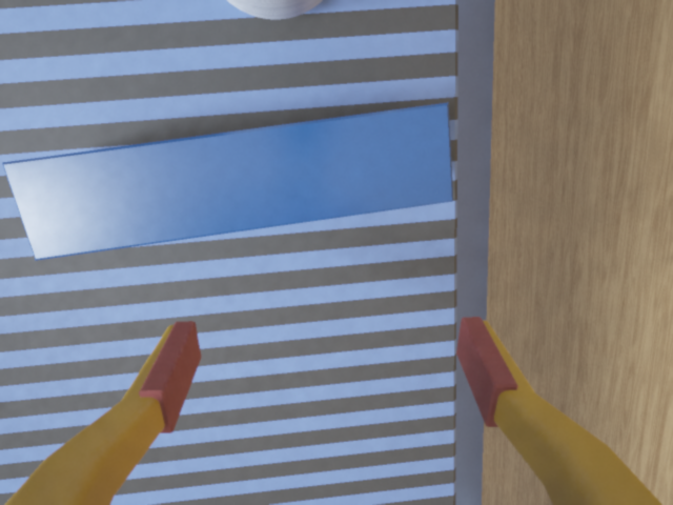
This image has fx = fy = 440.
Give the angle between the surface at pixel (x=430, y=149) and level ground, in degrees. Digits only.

0

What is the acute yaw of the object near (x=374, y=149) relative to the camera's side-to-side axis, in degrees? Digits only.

7

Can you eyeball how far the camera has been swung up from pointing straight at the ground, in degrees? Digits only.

17

